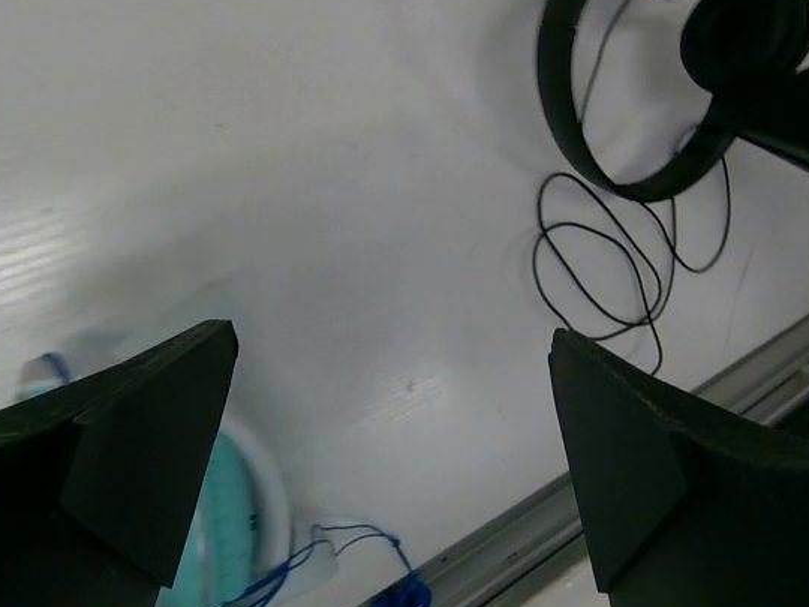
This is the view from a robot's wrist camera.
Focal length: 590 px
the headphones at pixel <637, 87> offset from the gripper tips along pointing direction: 0.292m.
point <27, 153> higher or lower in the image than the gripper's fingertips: Higher.
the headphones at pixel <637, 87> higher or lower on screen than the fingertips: Higher.
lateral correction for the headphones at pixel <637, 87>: Right.
